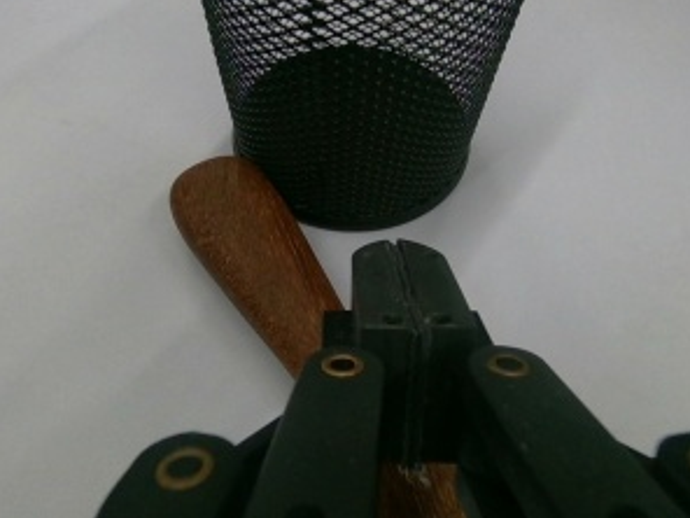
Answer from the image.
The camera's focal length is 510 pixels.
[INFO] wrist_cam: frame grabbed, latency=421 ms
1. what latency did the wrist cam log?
421 ms
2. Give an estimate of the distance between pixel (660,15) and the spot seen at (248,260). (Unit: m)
0.220 m.
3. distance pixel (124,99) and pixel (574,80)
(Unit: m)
0.175 m.
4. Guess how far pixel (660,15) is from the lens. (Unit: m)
0.226 m.
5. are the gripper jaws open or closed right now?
The gripper jaws are closed.
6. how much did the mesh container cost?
Can't tell from the photo.
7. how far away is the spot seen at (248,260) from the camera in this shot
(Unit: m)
0.136 m.
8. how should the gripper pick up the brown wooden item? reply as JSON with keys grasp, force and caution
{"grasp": "open the jaws and close across the narrow width of the wood", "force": "moderate", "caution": "avoid knocking the mesh container next to it"}
